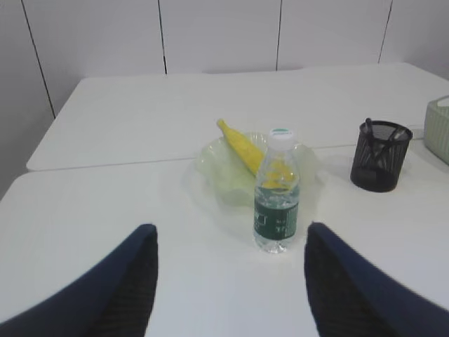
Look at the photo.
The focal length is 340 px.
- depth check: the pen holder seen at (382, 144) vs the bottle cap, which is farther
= pen holder
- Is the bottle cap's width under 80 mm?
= yes
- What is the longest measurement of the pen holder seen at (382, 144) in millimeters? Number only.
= 121
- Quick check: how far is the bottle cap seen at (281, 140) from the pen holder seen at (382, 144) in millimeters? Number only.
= 241
